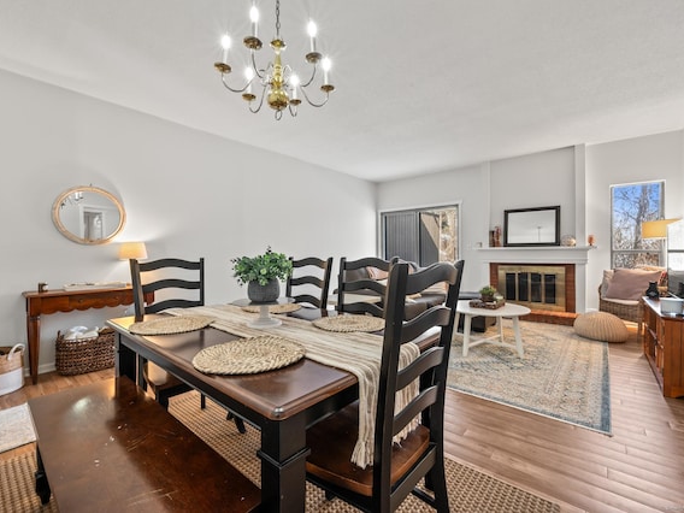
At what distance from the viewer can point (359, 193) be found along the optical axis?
6872mm

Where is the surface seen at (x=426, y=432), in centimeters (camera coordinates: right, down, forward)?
(32, 66, 125)

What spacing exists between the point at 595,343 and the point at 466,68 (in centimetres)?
331

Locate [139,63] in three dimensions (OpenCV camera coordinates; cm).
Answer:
(-163, -155, 265)

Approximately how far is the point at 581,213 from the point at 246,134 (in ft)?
16.1

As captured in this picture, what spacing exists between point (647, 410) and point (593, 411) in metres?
0.37

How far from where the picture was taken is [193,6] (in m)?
2.04

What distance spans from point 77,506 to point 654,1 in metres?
3.63

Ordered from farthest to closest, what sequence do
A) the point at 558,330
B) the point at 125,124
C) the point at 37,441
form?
the point at 558,330 → the point at 125,124 → the point at 37,441

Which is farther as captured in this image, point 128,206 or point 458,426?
point 128,206

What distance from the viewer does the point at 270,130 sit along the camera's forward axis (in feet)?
13.7

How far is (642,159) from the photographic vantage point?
473cm

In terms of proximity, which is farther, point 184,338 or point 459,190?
point 459,190

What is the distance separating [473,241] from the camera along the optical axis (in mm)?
6040

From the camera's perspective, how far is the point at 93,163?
10.8 ft

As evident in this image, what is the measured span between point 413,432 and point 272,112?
344cm

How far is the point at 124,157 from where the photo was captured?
3.49 m

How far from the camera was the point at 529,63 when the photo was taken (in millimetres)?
2723

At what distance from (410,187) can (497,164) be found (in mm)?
1702

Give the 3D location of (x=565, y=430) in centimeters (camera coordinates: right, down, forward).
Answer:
(136, 106, 204)

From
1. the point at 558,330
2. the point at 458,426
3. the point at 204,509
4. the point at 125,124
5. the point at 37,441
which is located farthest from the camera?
the point at 558,330

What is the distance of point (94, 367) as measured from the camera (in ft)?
9.91

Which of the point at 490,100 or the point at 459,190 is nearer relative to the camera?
the point at 490,100
